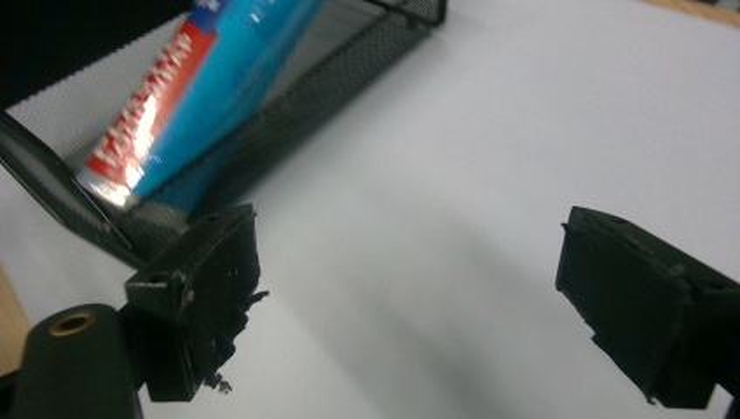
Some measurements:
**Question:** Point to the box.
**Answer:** <201, 79>

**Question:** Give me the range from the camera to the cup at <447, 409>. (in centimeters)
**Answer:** I don't see the cup anywhere in the frame.

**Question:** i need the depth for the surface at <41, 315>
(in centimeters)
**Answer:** The depth is 23.2 cm.

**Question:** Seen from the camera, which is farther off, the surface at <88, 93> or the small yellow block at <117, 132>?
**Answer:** I can't spot any small yellow block.

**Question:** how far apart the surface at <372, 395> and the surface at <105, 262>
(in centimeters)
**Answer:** 19.3 cm

